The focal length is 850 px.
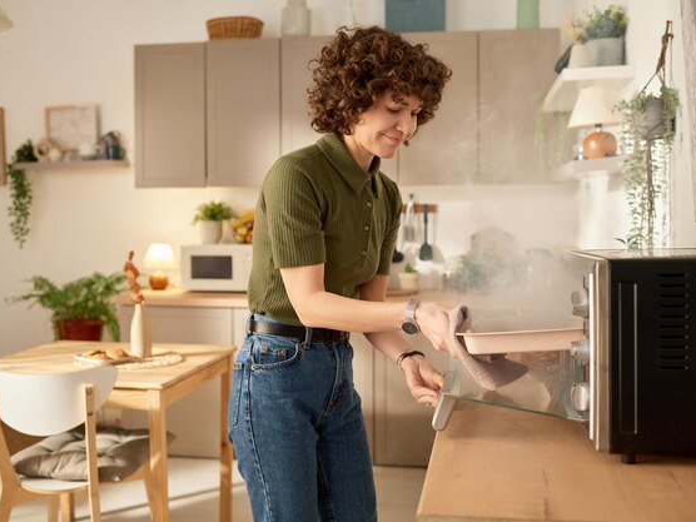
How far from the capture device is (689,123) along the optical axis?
203 centimetres

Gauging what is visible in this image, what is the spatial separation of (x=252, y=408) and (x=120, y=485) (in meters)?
2.29

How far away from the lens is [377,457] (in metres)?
4.05

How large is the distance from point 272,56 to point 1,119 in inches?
69.4

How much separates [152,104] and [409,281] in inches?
64.2

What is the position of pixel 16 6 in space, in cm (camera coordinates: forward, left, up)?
(492, 191, 147)

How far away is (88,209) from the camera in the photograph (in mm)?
4927

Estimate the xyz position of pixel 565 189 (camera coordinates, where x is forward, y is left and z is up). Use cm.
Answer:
(442, -112, 37)

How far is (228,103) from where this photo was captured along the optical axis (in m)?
4.38

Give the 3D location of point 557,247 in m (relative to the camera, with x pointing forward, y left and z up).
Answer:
(4.01, -0.99, 0.06)

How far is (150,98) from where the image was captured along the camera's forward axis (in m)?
4.46

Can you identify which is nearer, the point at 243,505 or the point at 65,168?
the point at 243,505

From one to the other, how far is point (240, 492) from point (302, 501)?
208 centimetres

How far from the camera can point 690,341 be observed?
1215 mm

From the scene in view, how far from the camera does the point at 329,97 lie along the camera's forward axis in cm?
169

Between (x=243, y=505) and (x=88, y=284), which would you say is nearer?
(x=243, y=505)

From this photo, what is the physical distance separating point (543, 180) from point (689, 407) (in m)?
3.27

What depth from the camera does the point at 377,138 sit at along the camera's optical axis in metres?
1.70

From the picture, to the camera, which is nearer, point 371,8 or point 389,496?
point 389,496

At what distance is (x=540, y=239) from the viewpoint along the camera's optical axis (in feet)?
14.1

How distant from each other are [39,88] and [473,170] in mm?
2562
